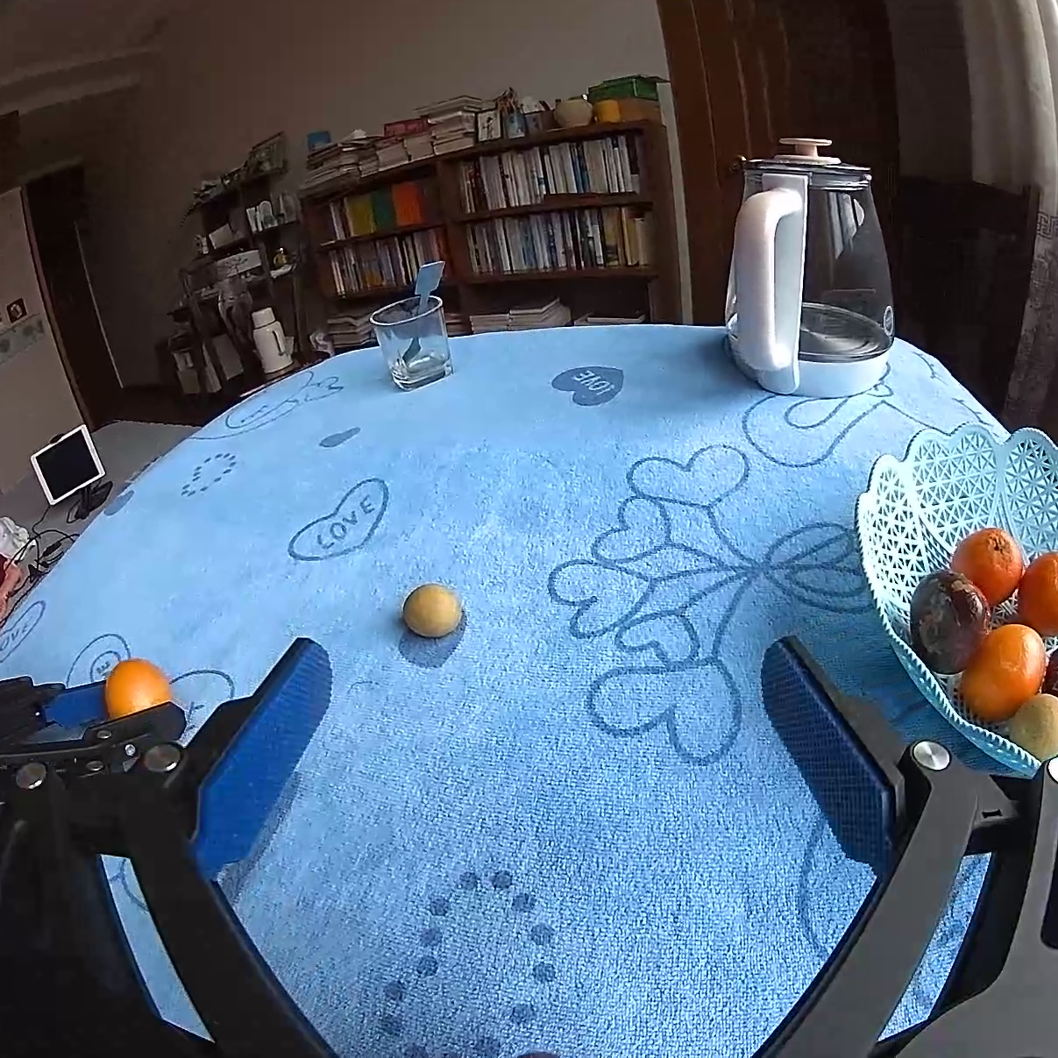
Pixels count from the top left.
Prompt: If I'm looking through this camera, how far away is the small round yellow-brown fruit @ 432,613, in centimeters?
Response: 24 cm

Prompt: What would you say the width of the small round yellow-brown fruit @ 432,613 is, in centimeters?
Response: 3 cm

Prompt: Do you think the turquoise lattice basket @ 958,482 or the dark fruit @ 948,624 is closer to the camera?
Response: The dark fruit

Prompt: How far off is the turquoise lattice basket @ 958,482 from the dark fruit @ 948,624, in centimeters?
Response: 12 cm

